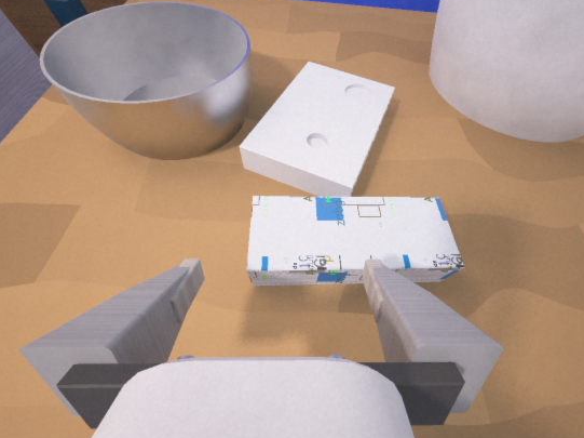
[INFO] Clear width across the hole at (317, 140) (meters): 0.017
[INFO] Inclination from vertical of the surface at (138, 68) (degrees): 19
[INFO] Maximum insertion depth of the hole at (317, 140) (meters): 0.005
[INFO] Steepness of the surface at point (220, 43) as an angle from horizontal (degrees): 83
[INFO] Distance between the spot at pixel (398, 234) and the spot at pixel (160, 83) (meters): 0.268
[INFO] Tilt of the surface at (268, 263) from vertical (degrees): 89
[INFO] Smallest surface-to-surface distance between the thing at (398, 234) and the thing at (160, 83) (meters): 0.068
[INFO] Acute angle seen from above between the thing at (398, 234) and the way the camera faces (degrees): 89
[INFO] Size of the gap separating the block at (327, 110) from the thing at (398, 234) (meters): 0.011
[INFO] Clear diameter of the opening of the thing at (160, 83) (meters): 0.135
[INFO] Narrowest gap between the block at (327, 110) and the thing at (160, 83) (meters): 0.016
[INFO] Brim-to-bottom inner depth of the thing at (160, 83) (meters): 0.056
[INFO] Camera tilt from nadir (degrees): 31
